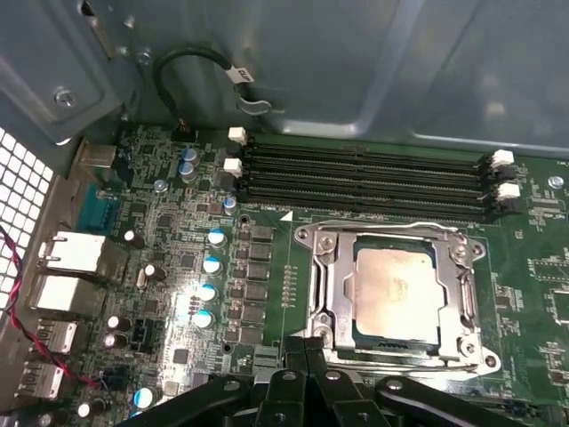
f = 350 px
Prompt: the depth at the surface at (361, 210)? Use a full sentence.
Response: From where the picture was taken, the surface at (361, 210) is about 19cm away.

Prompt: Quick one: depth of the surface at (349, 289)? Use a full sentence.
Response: The range from the camera to the surface at (349, 289) is 17cm.

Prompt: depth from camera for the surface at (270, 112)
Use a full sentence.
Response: The estimated depth of the surface at (270, 112) from the camera is 20cm.

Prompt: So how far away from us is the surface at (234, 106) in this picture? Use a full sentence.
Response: From the viewpoint of this photo, the surface at (234, 106) is 20cm away.

